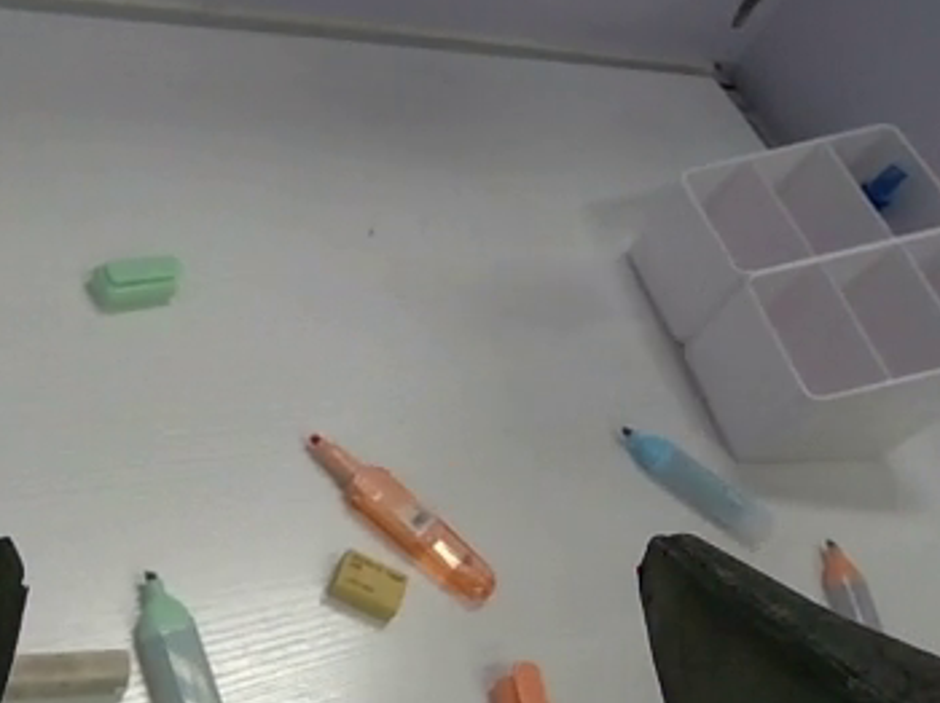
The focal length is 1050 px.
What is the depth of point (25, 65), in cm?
61.3
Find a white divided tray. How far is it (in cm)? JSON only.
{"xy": [836, 323], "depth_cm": 63.5}
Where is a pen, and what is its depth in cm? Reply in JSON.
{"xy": [841, 583], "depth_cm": 61.0}
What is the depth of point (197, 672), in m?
0.42
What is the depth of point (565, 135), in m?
0.80
